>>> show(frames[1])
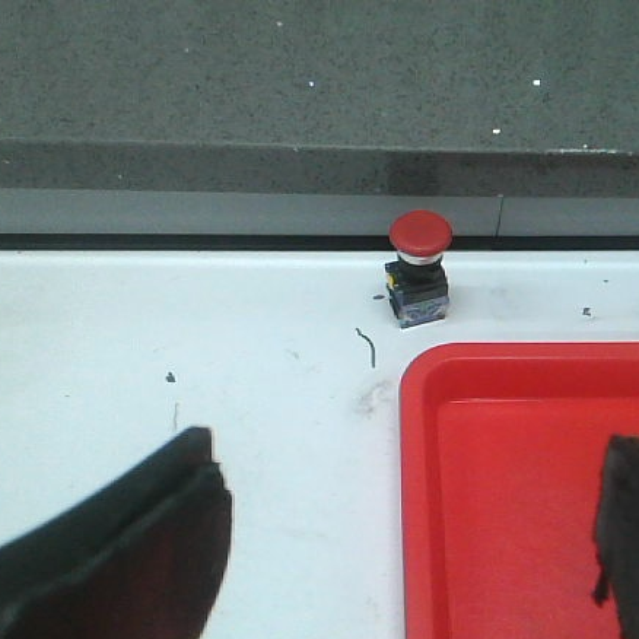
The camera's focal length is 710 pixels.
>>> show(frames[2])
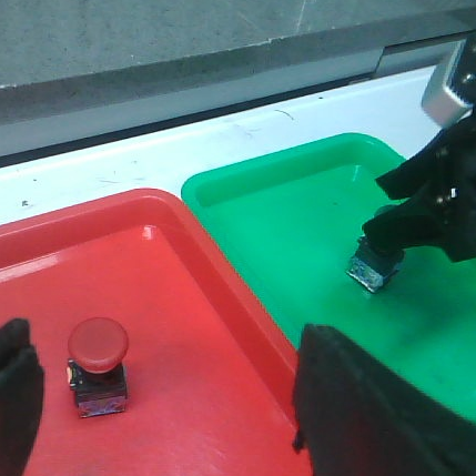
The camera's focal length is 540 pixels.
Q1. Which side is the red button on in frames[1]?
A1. right

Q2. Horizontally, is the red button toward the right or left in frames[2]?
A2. left

